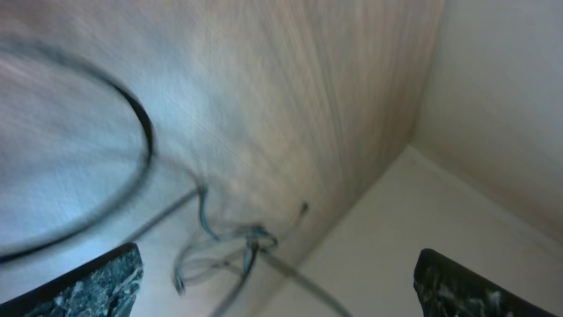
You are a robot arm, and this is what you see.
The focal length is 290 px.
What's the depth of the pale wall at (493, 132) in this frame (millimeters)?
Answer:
I'd estimate 558mm.
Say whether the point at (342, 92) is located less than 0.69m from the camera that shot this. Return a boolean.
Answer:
True
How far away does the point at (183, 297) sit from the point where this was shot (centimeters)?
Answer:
That's 38.5cm.
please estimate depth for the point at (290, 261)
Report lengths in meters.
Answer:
Depth: 0.705m.
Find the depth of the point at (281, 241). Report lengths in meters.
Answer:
Maybe 0.542m.
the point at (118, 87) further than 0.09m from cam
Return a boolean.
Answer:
True
